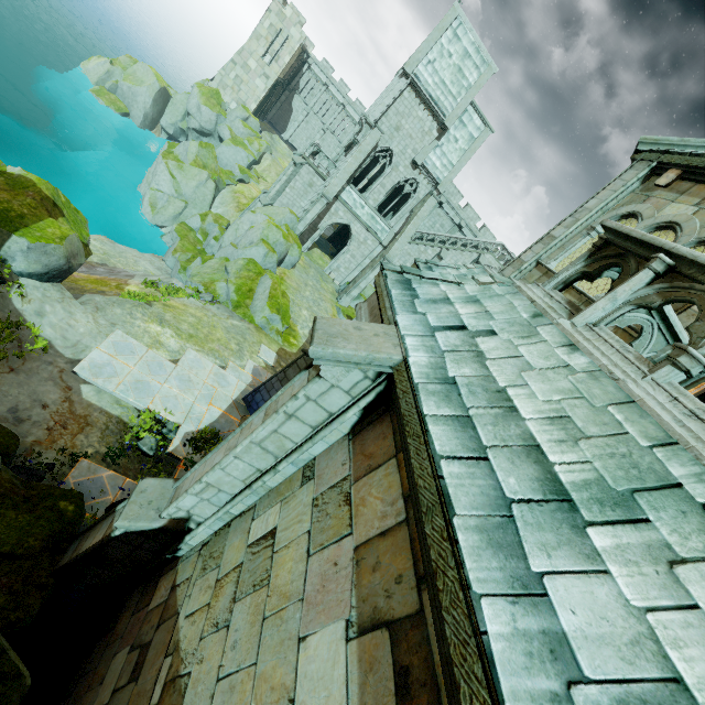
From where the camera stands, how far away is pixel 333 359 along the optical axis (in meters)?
3.69

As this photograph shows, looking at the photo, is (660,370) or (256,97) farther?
(256,97)

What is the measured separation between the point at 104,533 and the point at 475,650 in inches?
248

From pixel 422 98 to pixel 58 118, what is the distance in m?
37.9

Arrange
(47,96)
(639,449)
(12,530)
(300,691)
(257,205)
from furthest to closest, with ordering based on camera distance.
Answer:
(47,96)
(257,205)
(12,530)
(300,691)
(639,449)

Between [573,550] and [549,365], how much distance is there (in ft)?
5.99

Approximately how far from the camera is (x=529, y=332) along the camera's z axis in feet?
12.6

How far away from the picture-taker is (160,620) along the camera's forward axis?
16.2 ft

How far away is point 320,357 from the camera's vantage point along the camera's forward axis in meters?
3.67

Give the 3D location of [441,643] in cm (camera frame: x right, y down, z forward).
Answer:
(49, 162, 196)

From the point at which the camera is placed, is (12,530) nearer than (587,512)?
No

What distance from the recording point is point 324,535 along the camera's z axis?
3.48 metres

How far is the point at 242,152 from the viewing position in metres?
44.2

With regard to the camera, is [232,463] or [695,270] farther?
[232,463]

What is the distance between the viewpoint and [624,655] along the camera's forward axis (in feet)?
5.18

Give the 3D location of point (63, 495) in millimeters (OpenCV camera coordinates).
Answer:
(-5717, 2820, 6969)

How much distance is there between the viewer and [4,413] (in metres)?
8.25

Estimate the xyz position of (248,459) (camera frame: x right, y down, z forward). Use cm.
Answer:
(-137, 141, 464)

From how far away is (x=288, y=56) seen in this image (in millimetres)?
43812

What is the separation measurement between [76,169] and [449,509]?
42949mm

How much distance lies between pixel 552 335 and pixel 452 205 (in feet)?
113

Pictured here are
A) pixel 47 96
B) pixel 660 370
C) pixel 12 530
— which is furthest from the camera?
pixel 47 96

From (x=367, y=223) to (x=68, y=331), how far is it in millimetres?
25523
